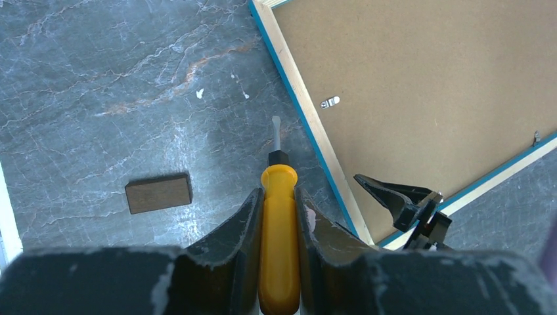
> Between the spot at (307, 263) and the spot at (322, 52), which is nearer the lens?
A. the spot at (322, 52)
B. the spot at (307, 263)
B
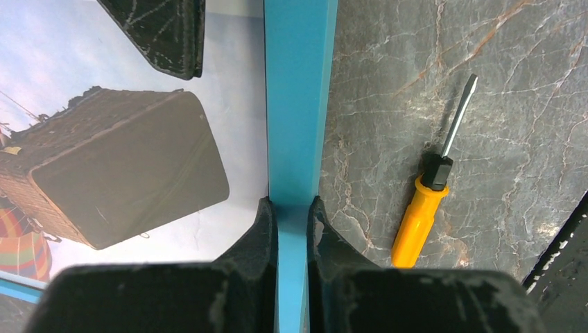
> Between the spot at (164, 16) and the spot at (435, 117), which is nearer the lens?
A. the spot at (164, 16)
B. the spot at (435, 117)
A
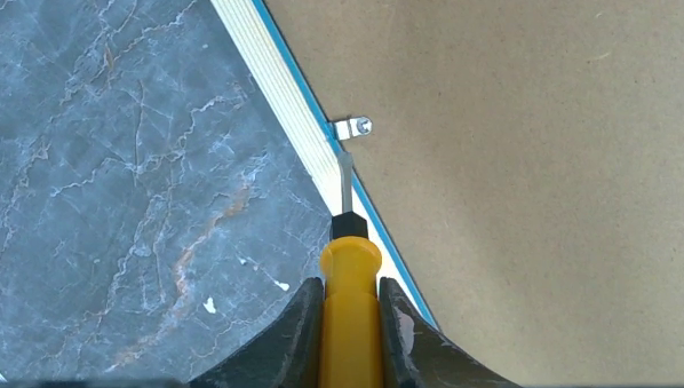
> Between the spot at (93, 274) and the spot at (661, 286), which is nearer the lens?
A. the spot at (93, 274)
B. the spot at (661, 286)
B
